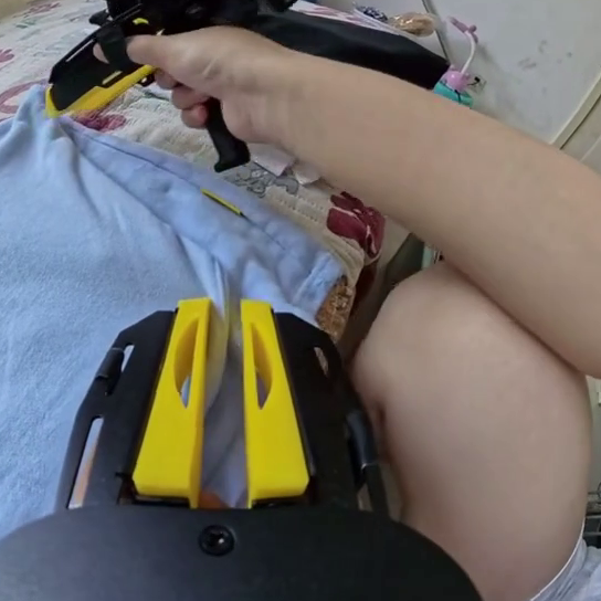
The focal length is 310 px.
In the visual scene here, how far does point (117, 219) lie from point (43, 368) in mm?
138

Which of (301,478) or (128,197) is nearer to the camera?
(301,478)

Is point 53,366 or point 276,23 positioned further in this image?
point 276,23

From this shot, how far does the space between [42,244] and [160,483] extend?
0.781 feet

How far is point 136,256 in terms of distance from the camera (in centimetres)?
21.5

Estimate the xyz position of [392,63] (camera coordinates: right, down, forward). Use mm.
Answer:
(149, -325, 360)

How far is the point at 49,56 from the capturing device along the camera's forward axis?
324mm

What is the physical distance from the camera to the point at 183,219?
0.249 meters

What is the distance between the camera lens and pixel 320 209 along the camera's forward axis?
0.330m

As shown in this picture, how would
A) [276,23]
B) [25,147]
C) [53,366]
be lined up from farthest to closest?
[276,23] → [25,147] → [53,366]

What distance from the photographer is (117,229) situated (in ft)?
0.724

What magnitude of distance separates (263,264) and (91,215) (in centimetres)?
15.6

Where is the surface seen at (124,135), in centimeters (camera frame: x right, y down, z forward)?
(-19.9, -20.0, 29.5)

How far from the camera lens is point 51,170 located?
0.222m

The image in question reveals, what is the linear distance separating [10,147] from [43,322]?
216mm

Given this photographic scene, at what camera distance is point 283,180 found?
1.066 ft

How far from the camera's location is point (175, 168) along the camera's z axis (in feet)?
0.915

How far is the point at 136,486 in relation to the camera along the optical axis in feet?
0.179

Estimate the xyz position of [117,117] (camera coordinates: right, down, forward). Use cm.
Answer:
(-22.0, -23.7, 30.6)

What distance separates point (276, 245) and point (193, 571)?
25.6 centimetres

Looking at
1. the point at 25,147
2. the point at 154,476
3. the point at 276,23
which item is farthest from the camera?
the point at 276,23

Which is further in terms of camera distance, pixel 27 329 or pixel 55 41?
pixel 55 41

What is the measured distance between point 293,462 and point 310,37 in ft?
1.434
